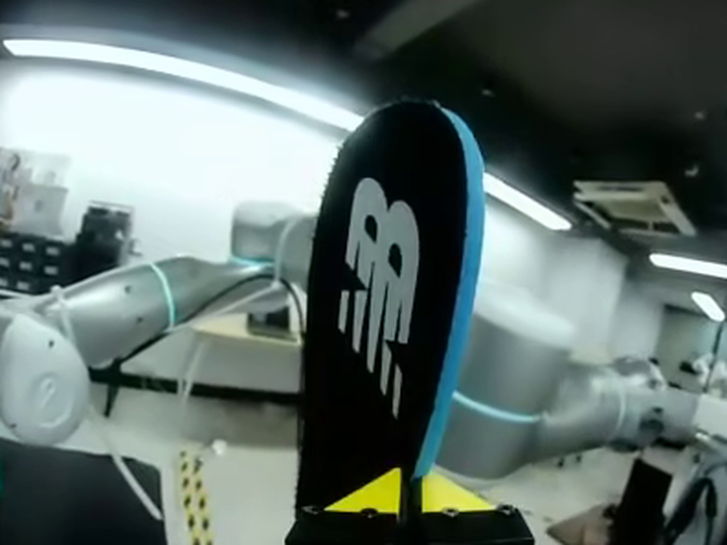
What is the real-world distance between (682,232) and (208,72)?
4229 mm

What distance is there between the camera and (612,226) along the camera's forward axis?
3593 millimetres

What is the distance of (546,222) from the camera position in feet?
14.488

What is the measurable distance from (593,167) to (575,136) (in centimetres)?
54.4

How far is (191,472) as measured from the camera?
189.2 centimetres

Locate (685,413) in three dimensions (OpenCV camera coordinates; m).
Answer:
(0.487, 0.202, 0.409)

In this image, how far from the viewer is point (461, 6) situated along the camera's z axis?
74.77 inches

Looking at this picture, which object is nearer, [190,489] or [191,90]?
[190,489]

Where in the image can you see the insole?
(388, 296)

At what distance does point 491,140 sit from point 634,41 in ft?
6.113

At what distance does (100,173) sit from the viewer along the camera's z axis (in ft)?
8.004

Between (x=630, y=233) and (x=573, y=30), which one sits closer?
(x=573, y=30)

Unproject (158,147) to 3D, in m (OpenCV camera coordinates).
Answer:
(-1.623, -1.016, 2.649)

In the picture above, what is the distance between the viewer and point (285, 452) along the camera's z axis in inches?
96.81

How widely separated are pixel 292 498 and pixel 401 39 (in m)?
3.091

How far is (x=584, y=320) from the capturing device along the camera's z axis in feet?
14.239

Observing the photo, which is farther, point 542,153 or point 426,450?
point 542,153

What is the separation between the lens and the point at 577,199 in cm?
328.5
